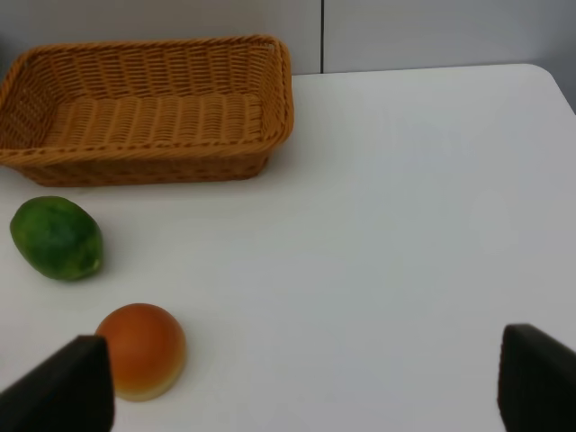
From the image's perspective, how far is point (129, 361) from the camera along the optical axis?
1.219 ft

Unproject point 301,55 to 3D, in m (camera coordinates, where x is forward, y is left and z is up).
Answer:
(0.661, -0.013, 0.195)

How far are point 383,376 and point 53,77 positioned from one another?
50.0cm

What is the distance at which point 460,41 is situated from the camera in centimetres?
65.5

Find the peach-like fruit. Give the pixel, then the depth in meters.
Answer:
(142,349), 0.376 meters

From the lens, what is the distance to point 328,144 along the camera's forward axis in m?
0.591

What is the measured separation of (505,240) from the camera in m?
0.496

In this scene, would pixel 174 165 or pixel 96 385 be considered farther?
pixel 174 165

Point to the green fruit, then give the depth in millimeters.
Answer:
[57,238], 439 millimeters

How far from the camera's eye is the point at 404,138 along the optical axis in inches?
23.45

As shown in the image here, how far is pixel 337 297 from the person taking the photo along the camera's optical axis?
45.8cm

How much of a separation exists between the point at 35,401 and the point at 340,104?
58.1cm

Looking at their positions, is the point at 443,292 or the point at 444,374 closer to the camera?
the point at 444,374

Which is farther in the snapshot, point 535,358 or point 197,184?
point 197,184

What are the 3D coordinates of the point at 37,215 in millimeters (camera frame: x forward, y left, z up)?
(449, 205, 2)

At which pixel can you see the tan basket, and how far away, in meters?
[148,112], 0.639 meters

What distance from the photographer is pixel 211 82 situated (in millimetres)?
652

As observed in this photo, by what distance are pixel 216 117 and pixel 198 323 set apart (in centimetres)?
27.3

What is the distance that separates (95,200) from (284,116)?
202 mm

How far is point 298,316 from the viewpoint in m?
0.446
